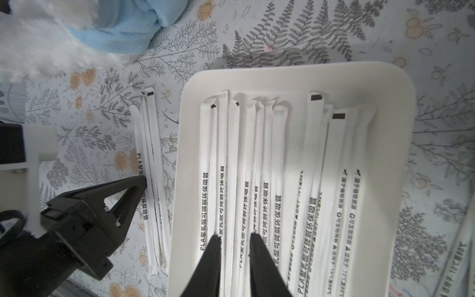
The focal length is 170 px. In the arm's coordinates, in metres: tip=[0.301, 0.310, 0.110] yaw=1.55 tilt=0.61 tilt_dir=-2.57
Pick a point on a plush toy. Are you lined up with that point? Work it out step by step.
Plush toy: at (60, 36)
Where the gripper would land if lowered straight down: (265, 203)
Error right in the picture ≈ -0.201 m
Error up in the picture ≈ 0.163 m
Picture right, in the arm's axes = (cos(yaw), sin(yaw)) = (cos(1.55), sin(1.55)) = (0.021, 1.000)
Picture up, in the arm's axes = (-sin(yaw), cos(yaw)) = (-1.000, 0.021)
Move = error right × picture right + error up × picture up = -0.201 × (0.021, 1.000) + 0.163 × (-1.000, 0.021) = (-0.167, -0.198) m
Target = tip + move = (0.301, 0.310) + (-0.167, -0.198) = (0.134, 0.112) m
Distance to move = √((-0.167)² + (-0.198)²) = 0.259 m
Lined up (within 0.02 m)? 0.259 ≥ 0.02, so no
